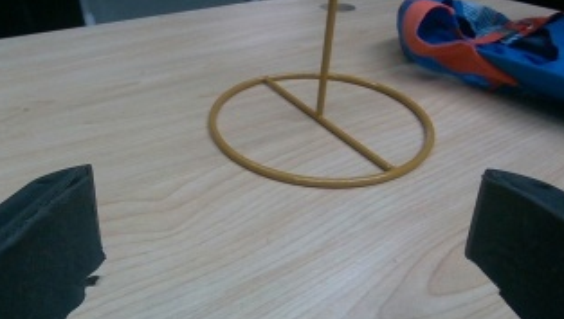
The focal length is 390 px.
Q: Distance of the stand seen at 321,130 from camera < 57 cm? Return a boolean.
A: true
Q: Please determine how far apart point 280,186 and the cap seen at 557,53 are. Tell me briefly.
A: They're about 25.6 cm apart.
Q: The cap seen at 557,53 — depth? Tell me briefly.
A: 32.7 cm, roughly.
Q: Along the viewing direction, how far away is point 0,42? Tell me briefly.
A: Close to 41.7 cm.
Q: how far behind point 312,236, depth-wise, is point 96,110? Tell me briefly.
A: By about 9.8 cm.
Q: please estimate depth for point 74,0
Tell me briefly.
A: About 151.3 cm from the camera.
